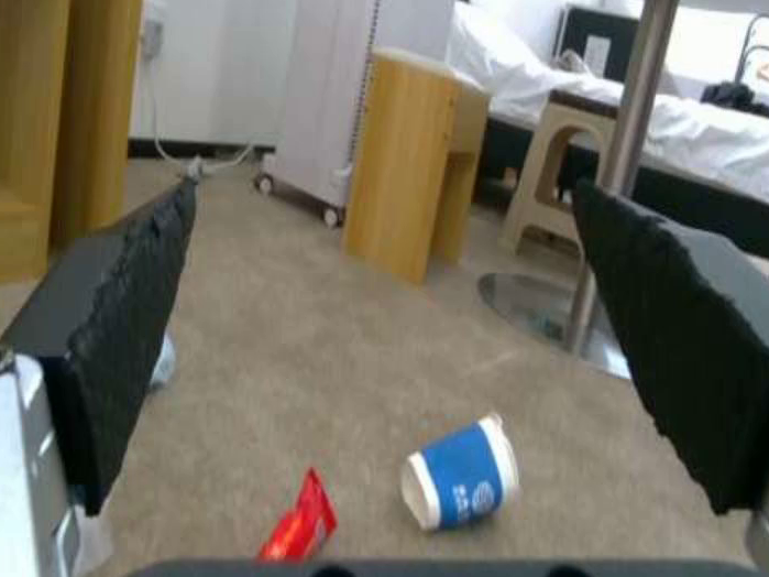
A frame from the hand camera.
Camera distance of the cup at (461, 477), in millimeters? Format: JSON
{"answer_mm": 603}
